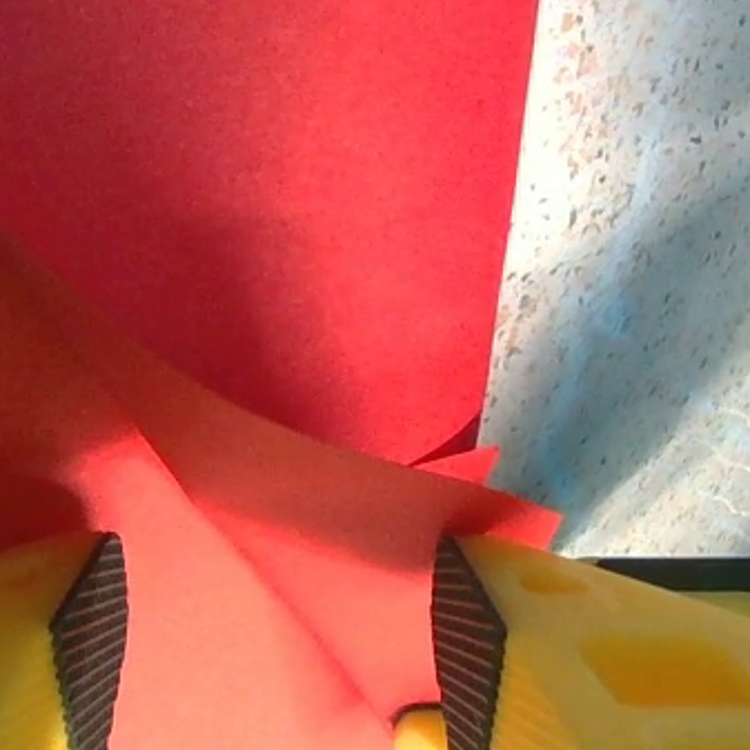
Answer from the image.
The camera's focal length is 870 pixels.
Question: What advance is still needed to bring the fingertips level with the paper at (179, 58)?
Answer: 0.010 meters.

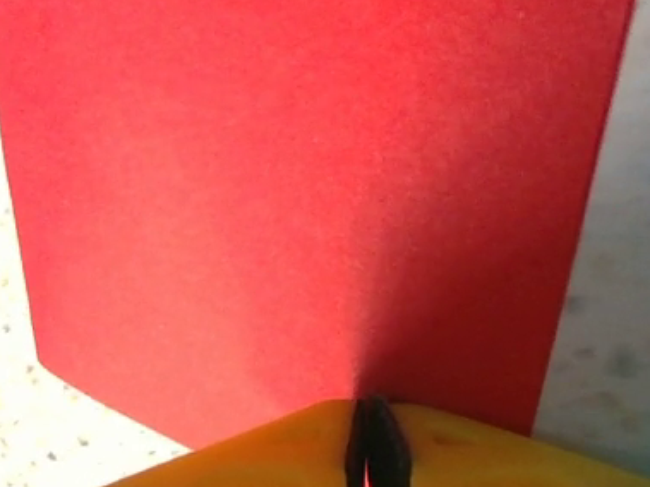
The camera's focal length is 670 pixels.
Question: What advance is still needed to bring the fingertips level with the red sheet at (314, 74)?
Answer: 0.007 meters.

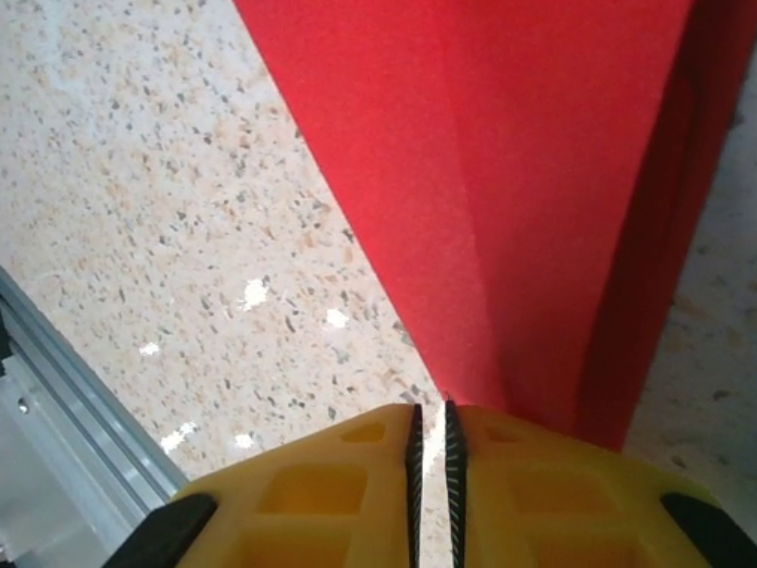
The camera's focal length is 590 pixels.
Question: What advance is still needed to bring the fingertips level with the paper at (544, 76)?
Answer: 0.007 meters.

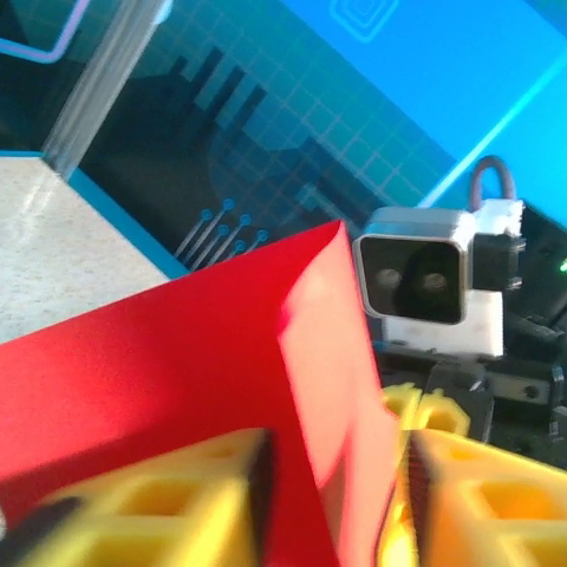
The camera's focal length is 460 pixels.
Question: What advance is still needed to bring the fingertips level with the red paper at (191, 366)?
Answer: 0.006 meters.

